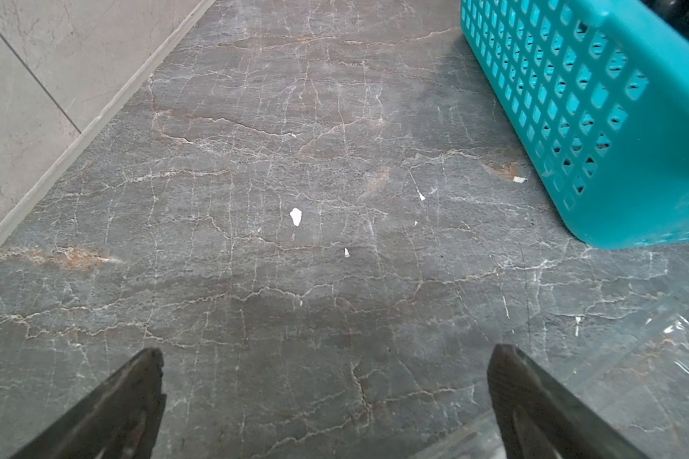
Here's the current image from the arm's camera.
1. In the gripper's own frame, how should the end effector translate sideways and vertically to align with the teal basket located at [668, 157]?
Right: 0.110 m and up: 0.047 m.
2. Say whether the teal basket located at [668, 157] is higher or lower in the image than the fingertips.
Higher.
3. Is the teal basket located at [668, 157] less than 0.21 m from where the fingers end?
Yes.
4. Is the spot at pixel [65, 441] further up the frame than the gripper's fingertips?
No.
